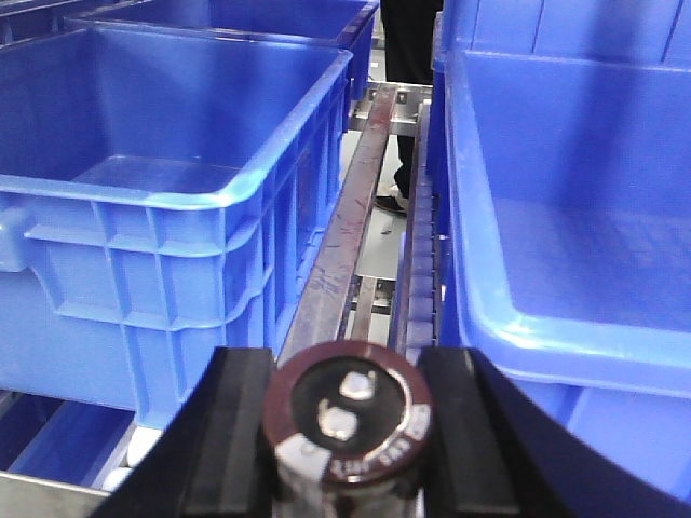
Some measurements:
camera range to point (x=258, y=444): 3.2in
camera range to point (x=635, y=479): 2.8in
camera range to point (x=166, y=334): 11.2in
